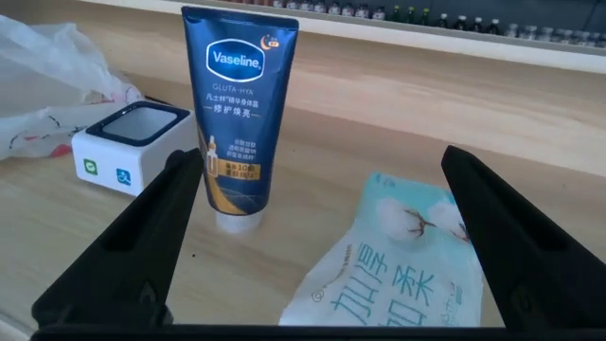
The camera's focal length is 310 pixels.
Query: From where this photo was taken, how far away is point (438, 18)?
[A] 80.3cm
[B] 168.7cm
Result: B
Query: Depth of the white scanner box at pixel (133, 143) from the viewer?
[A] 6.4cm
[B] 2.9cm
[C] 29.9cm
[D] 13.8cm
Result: C
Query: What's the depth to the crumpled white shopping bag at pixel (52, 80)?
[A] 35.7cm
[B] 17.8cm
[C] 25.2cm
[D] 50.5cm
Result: D
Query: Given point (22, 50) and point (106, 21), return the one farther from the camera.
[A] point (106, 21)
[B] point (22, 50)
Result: A
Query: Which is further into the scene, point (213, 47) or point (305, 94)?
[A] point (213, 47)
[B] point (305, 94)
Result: B
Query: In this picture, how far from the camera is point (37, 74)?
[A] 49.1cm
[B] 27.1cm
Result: A
